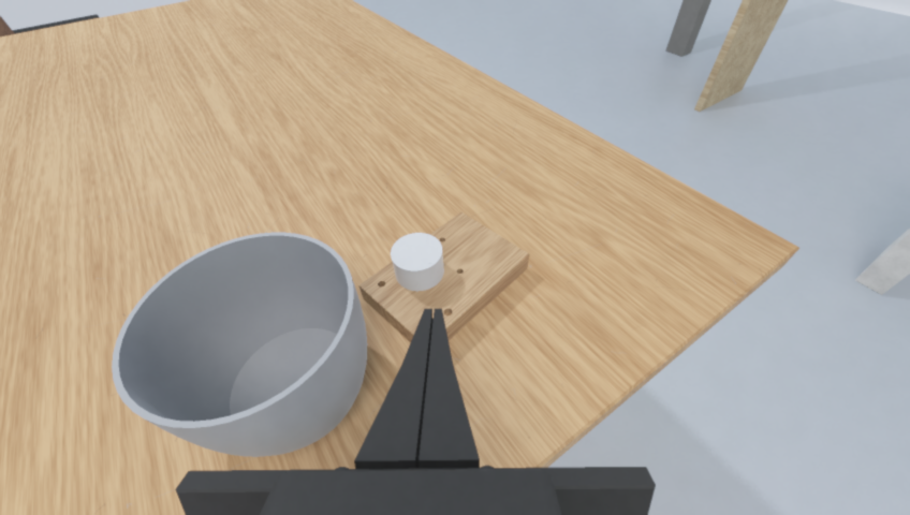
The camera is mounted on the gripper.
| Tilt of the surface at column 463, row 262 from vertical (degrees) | 90 |
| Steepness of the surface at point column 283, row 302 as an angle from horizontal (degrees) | 77 |
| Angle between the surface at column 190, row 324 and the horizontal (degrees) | 85 |
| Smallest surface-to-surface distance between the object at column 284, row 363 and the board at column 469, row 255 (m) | 0.024 |
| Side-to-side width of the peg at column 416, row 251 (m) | 0.041 |
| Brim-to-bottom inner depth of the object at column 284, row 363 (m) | 0.091 |
